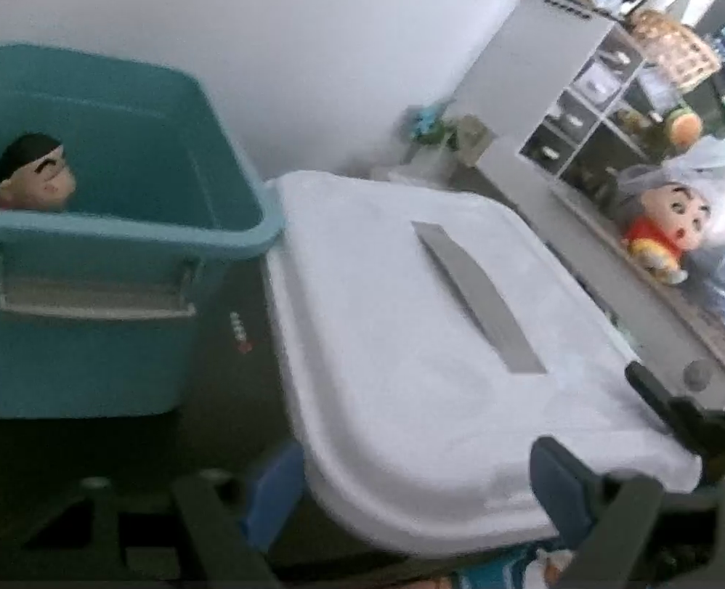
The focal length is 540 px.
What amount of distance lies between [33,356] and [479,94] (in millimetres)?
538

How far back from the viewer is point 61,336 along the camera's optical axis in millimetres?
247

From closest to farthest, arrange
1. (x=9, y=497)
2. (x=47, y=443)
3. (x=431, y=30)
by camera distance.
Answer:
(x=9, y=497), (x=47, y=443), (x=431, y=30)

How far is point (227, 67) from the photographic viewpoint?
1.713 ft

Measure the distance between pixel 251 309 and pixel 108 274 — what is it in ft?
0.790

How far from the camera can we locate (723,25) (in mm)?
649

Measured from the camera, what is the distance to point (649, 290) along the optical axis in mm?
364

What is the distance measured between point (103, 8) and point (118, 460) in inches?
16.65

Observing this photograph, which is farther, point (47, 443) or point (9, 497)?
point (47, 443)

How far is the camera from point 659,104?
0.545 m

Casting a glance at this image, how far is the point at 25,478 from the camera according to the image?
0.241 m

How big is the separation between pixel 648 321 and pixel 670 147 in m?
0.343

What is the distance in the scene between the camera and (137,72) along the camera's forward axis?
400 millimetres

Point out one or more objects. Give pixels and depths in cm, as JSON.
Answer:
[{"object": "wicker basket", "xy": [675, 44], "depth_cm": 48.9}, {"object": "cartoon doll", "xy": [664, 229], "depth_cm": 41.3}]

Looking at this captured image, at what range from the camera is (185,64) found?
1.653 ft

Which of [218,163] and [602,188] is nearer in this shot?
[218,163]

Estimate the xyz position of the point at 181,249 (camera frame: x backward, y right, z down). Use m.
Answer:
(-0.226, -0.080, -0.020)

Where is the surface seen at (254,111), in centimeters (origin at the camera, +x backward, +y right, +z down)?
(-56.9, -12.4, -20.5)
